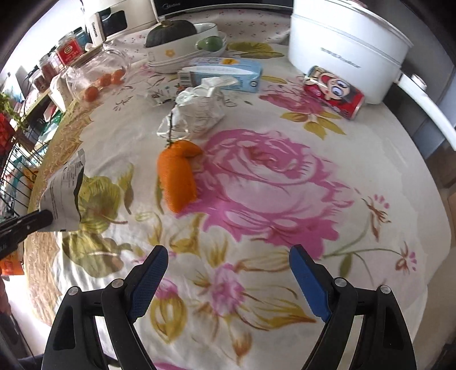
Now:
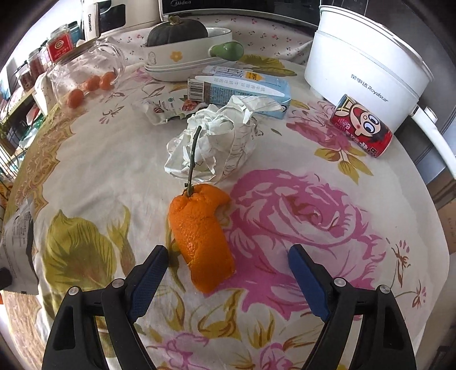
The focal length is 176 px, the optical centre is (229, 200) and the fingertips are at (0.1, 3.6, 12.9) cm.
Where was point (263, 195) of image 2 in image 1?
[226, 146]
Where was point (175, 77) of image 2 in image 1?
[172, 69]
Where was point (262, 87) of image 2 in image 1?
[234, 69]
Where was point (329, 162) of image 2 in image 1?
[295, 122]
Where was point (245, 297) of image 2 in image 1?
[206, 219]
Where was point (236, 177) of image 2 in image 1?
[208, 135]
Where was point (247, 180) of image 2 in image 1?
[216, 137]
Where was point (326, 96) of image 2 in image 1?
[304, 71]
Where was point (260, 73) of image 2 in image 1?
[241, 58]
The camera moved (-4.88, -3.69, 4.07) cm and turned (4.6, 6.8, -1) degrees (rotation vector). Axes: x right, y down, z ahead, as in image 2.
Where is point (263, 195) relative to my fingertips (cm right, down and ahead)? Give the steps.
Match in image 1: (226, 146)
Lens distortion: small
With the camera's turn undone = (226, 146) rotated by (-4.6, -6.8, 1) degrees = (206, 161)
Disparity in x = 206 - 263 = -57 px
Pixels from centre = 206 - 229 = -23 px
Depth = (focal length × move right - pixels from centre × move ahead) / disparity = (176 × (-4.88) - (-23) × 4.07) / (-57) = (-858.88 - (-93.61)) / (-57) = -765.27 / (-57) = 13.4 cm
Right of the camera = (x - centre x) × depth / focal length = (263 - 229) × 13.4 / 176 = 2.6 cm
Down from the camera = (y - centre y) × depth / focal length = (195 - 200) × 13.4 / 176 = -0.4 cm
Offset = (right, down, depth) - fingertips = (2.6, -0.4, 13.4) - (0.1, 3.6, 12.9) = (2.5, -4.0, 0.5) cm
Between the fingers? no
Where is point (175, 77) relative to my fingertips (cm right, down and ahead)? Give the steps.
Match in image 1: (172, 69)
Lens distortion: too large to triangulate
Depth ≈ 20.6 cm
Right of the camera ≈ -8.0 cm
Down from the camera ≈ -18.4 cm
Offset = (right, down, depth) - fingertips = (-8.0, -18.4, 20.6) - (0.1, 3.6, 12.9) = (-8.1, -22.0, 7.7) cm
Between the fingers? no
